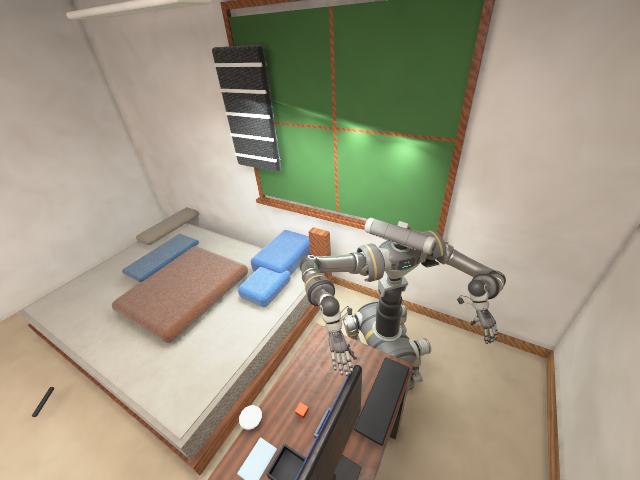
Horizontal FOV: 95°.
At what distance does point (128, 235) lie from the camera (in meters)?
4.010

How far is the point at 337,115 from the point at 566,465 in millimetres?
2576

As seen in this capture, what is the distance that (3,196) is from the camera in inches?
112.93

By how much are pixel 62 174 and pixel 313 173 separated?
2828 millimetres

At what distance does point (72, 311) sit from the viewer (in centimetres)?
264.5

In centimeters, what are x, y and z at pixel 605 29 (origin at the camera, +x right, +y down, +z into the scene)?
(128.5, -94.7, 133.4)

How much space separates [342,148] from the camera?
2288 millimetres

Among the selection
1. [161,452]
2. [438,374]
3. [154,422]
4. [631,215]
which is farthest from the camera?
[438,374]

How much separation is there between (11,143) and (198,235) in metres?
1.865

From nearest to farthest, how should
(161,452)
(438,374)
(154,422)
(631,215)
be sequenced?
1. (631,215)
2. (154,422)
3. (161,452)
4. (438,374)

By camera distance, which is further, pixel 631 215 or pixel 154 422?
pixel 154 422

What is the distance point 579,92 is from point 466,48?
59.9 cm

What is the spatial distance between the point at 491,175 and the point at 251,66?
1.842 m

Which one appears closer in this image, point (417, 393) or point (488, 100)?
point (488, 100)

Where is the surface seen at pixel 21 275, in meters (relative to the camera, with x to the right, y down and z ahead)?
(-3.159, 0.376, 3.136)

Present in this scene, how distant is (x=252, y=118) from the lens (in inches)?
96.22

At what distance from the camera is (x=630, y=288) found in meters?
1.556

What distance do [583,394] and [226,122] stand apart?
10.858 ft

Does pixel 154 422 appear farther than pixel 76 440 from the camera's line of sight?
No

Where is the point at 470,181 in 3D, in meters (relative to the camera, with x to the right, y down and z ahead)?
(1.003, -0.390, 1.974)

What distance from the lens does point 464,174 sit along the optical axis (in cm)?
196.9

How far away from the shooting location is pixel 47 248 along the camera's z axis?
3.272 metres

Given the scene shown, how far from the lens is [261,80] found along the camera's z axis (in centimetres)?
221.0
